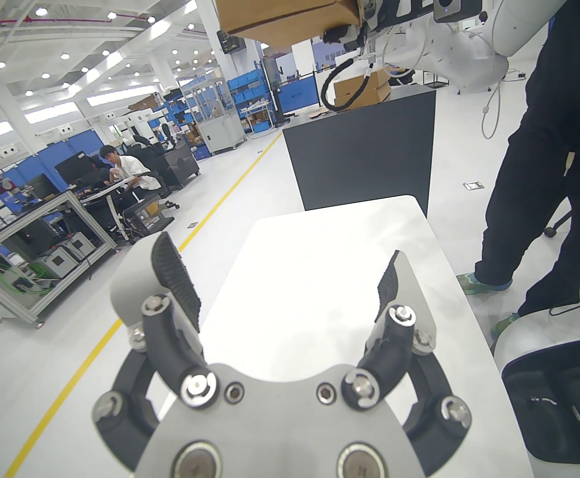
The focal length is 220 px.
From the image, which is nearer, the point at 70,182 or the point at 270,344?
the point at 270,344

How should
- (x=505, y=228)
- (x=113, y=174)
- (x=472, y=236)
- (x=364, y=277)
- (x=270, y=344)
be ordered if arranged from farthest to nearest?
(x=113, y=174) → (x=472, y=236) → (x=505, y=228) → (x=364, y=277) → (x=270, y=344)

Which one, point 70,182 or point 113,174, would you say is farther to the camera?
point 113,174

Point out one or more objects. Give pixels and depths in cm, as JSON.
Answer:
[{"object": "carton", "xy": [290, 19], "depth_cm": 13.8}, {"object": "black cabinet", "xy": [363, 149], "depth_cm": 112.7}]

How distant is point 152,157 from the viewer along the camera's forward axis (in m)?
3.54

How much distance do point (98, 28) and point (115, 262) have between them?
6.24m

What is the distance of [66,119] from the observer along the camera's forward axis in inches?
211.08

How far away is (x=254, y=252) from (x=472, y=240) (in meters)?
1.42

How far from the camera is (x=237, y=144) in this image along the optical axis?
5.99m

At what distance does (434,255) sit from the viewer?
509 mm

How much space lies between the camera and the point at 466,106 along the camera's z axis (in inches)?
128.43

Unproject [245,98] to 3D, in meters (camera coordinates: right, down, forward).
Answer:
(-1.022, -3.923, 5.795)

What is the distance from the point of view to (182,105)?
19.151 ft

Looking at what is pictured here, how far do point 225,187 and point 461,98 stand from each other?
4.50 metres

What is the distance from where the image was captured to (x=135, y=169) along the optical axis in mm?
2824

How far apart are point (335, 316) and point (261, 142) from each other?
18.306 feet

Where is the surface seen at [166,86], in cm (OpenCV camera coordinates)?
(-345.9, -461.9, 614.8)

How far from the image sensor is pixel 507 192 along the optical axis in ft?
2.36
